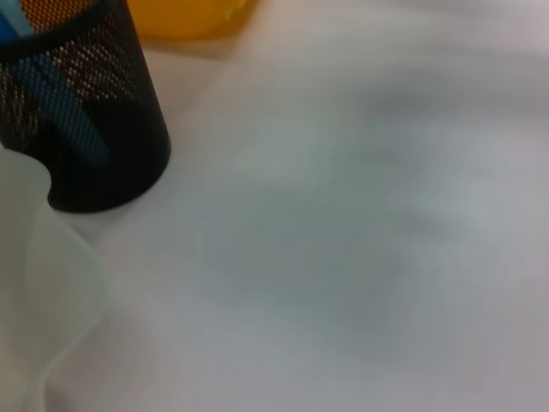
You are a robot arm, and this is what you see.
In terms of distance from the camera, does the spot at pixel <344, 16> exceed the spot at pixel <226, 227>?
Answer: yes
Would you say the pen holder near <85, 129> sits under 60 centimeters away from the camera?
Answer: yes
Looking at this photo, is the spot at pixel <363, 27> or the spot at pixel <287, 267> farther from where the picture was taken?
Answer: spot at pixel <363, 27>
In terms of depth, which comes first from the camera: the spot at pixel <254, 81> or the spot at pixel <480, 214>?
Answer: spot at pixel <480, 214>
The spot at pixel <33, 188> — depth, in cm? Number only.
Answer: 21.2
